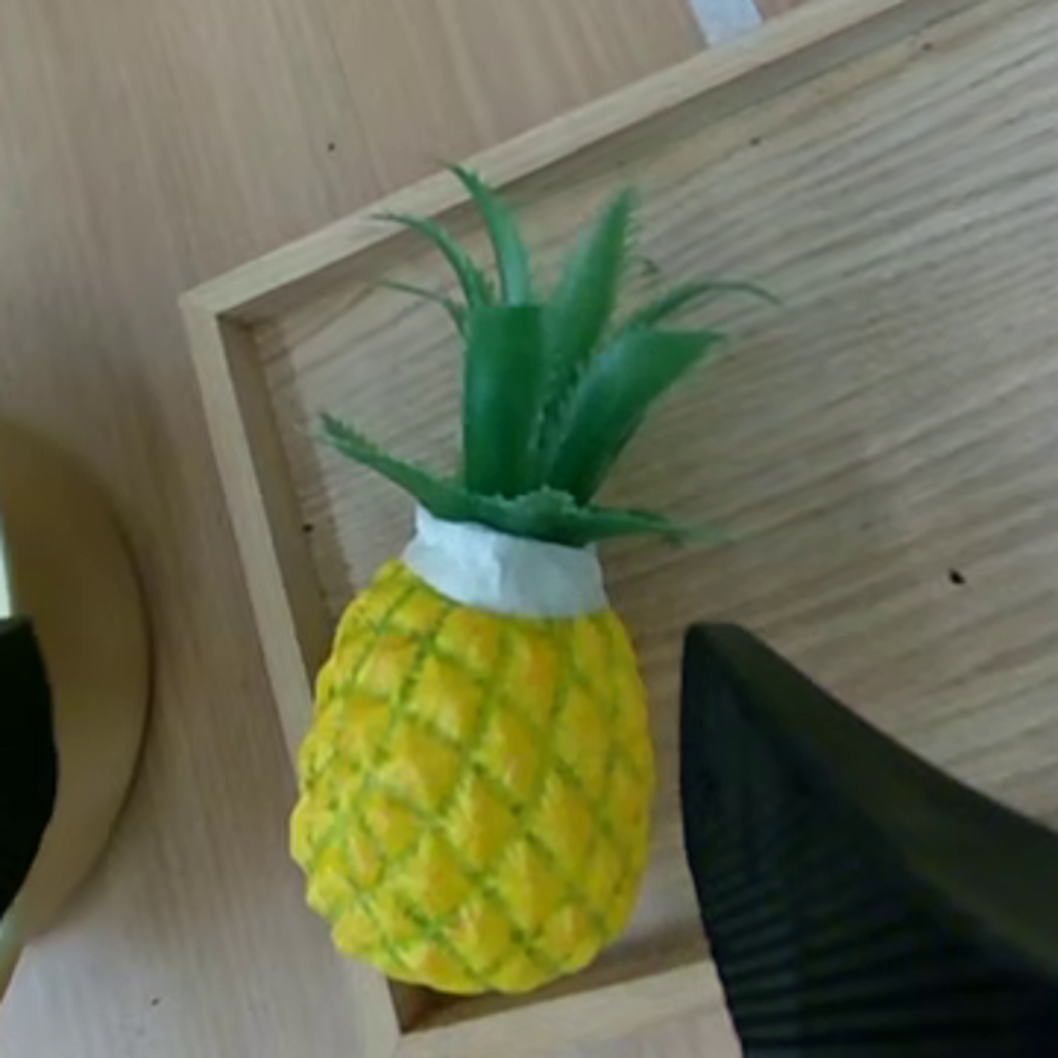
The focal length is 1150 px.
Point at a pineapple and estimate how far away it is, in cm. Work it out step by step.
Position in the image: (467, 830)
Edge pixels: (417, 983), (560, 276)
Size in the image = √((560 − 417)² + (983 − 276)²) = 721 px
True size ≈ 11.0 cm
Distance from the camera = focal length × true size / size in the image = 1150 × 11.0 / 721 = 17.5 cm
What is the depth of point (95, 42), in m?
0.303
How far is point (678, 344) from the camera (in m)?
0.175
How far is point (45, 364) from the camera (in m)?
0.290
